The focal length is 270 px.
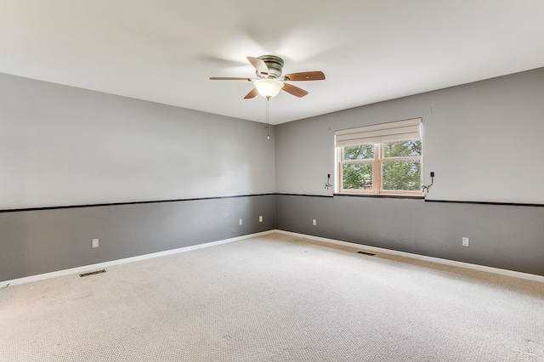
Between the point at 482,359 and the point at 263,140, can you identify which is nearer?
the point at 482,359

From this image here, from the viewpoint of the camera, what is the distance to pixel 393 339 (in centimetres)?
204

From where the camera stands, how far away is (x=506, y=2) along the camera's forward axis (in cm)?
193

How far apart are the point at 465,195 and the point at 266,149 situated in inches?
147

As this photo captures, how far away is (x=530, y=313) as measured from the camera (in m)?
2.40

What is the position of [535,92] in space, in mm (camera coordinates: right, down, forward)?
(3079, -1040, 3180)

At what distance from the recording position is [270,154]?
6145 mm

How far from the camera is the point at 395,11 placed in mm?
2029

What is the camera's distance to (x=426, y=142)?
3.99 metres

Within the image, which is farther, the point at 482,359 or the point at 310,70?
the point at 310,70

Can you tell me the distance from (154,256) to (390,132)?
13.8 ft

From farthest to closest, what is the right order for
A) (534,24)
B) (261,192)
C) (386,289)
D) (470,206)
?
(261,192)
(470,206)
(386,289)
(534,24)

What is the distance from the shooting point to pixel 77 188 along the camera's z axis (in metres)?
3.64

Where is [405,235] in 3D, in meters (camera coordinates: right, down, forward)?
(2.07, 0.85, 4.20)

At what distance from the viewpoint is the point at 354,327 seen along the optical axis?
2201 mm

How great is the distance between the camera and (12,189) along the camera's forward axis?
322cm

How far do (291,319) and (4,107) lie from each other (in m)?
3.96

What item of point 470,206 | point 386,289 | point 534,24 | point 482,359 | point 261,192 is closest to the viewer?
point 482,359

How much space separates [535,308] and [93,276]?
4748 millimetres

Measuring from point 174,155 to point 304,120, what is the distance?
267 centimetres

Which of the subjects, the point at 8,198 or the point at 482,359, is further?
the point at 8,198

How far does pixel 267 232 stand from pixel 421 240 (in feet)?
9.92

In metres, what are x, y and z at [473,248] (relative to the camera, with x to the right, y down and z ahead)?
(2.66, 0.89, 3.59)
